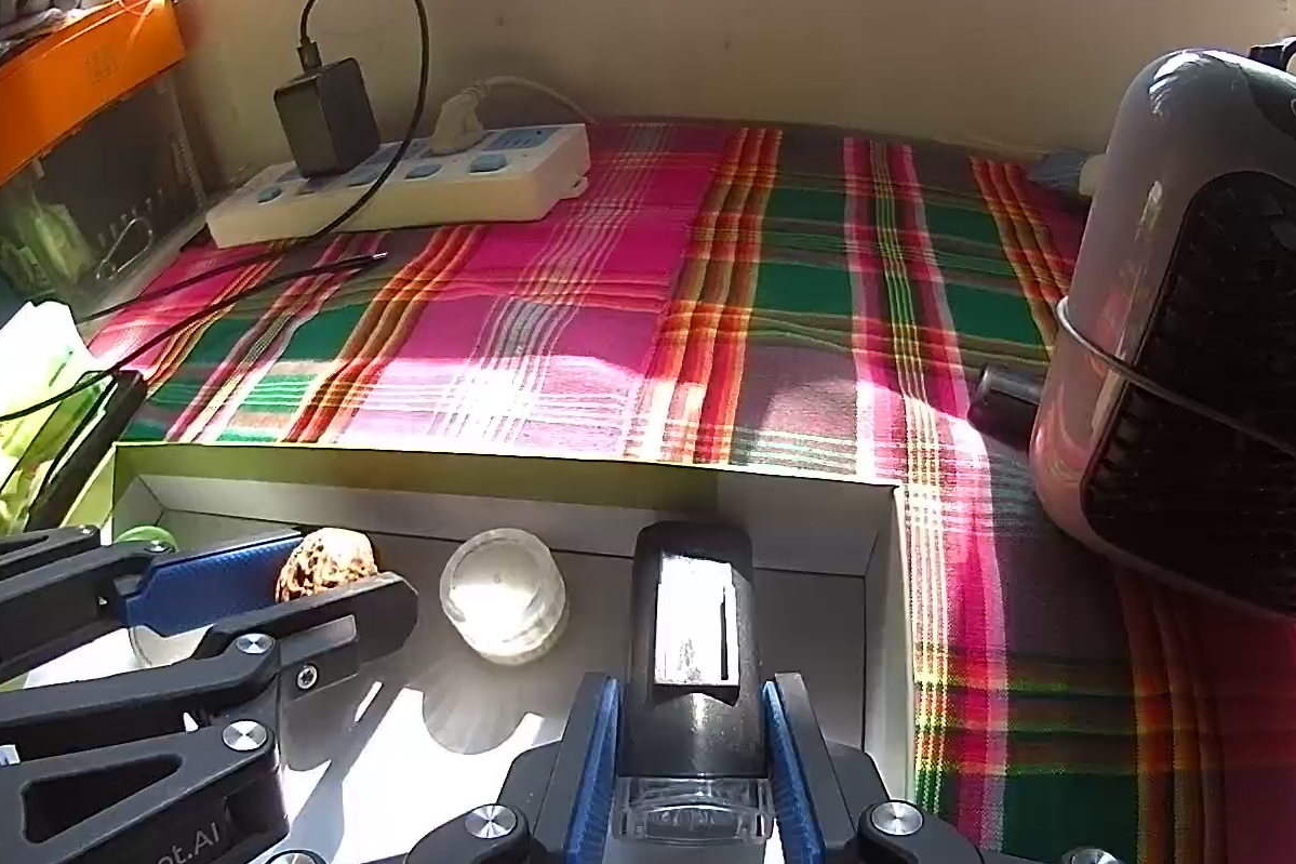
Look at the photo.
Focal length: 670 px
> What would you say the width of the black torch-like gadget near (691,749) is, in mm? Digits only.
23
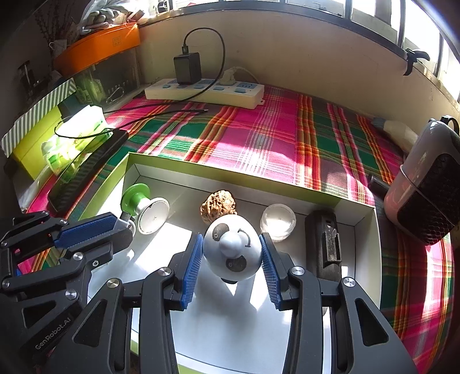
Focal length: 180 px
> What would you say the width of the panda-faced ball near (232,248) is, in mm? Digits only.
36
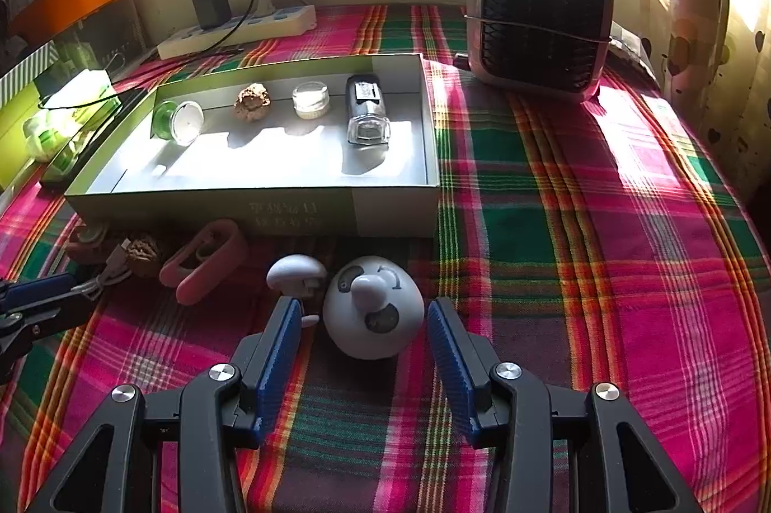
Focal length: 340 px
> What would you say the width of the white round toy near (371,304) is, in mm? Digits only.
39
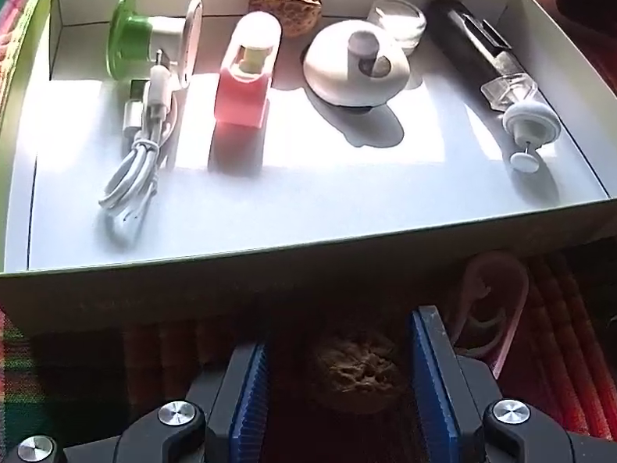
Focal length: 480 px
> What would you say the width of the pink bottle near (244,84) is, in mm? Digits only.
18
